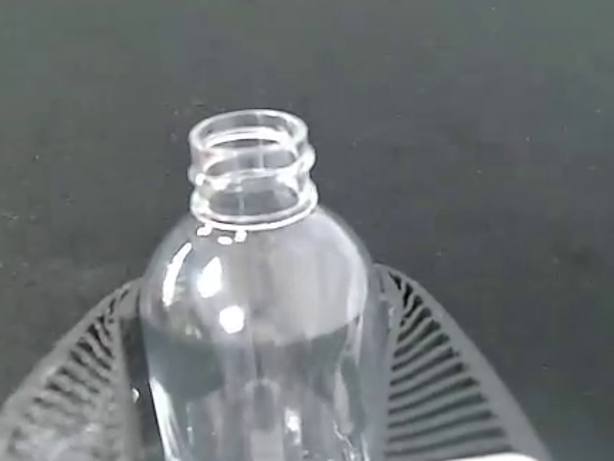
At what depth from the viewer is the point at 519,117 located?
0.970 feet

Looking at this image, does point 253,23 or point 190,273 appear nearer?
point 190,273

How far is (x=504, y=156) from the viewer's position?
0.29 m

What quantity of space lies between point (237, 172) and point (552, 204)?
201 millimetres

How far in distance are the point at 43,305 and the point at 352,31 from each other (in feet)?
0.65

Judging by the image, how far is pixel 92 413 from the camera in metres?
0.09

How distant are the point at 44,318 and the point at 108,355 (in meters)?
0.17

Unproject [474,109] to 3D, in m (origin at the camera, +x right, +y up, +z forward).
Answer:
(0.078, 0.056, 0.299)

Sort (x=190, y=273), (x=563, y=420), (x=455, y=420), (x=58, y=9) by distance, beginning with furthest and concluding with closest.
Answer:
(x=58, y=9) > (x=563, y=420) > (x=190, y=273) > (x=455, y=420)

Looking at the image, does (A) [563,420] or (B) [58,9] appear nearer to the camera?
(A) [563,420]

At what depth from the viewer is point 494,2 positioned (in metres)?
0.33

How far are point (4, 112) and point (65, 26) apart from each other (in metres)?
0.06

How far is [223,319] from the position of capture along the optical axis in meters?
0.11

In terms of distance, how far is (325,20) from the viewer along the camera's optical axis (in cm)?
33.4

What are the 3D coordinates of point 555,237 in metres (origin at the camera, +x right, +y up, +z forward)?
(0.100, -0.003, 0.265)

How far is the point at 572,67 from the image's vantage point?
30.8 cm

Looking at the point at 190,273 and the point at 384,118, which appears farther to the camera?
the point at 384,118

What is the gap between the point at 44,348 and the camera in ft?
0.83

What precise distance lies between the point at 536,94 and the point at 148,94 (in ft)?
0.61

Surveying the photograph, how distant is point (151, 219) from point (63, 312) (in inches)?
2.04

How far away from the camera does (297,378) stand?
0.11m

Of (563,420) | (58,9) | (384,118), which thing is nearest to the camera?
(563,420)

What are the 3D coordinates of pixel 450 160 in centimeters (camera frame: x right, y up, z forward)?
(6.4, 3.1, 28.6)
